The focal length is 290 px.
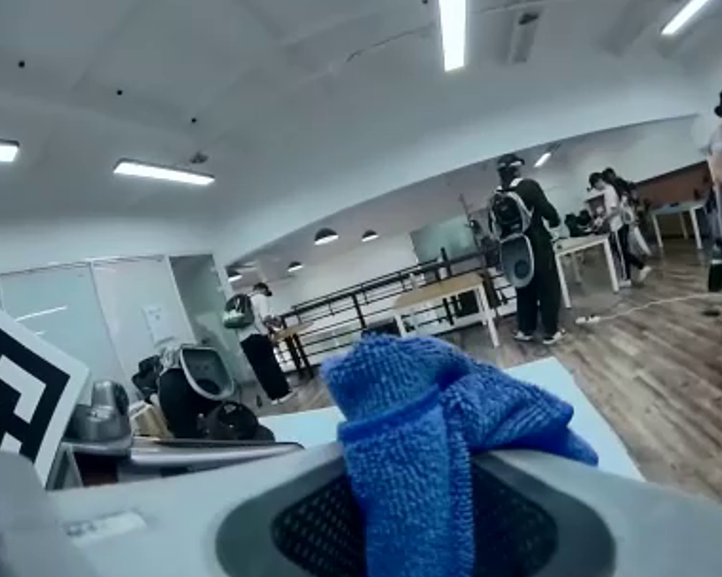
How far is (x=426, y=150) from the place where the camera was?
3442 millimetres

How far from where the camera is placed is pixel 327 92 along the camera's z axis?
323.2 centimetres

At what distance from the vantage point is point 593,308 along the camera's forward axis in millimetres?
2466

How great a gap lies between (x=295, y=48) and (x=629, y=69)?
440.2cm

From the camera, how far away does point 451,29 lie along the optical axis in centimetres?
164.4

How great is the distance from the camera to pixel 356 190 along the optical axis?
12.441ft

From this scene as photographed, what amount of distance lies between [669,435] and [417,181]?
11.701 feet

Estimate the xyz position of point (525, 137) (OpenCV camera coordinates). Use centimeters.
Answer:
(203.5, -199.2, 303.2)

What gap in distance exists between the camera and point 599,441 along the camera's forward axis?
330 millimetres

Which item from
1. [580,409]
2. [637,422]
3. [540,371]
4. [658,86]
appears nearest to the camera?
[580,409]

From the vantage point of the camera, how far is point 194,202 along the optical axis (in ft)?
13.82

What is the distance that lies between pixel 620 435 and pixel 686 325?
1.39 meters

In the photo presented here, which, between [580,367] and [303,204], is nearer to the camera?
[580,367]

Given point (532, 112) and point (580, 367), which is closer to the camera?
point (580, 367)

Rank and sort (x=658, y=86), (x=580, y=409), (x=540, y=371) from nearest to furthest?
(x=580, y=409)
(x=540, y=371)
(x=658, y=86)

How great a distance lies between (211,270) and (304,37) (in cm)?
341.1

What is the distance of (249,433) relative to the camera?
2.728ft

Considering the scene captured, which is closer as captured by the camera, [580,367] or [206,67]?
[580,367]

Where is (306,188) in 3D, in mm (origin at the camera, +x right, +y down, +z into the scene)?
(-786, -1392, 3973)

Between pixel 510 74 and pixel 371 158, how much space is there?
220.3cm

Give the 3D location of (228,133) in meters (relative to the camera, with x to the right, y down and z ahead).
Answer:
(-1.808, -2.017, 3.507)

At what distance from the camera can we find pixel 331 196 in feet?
12.80

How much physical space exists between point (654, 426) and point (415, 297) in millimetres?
2427
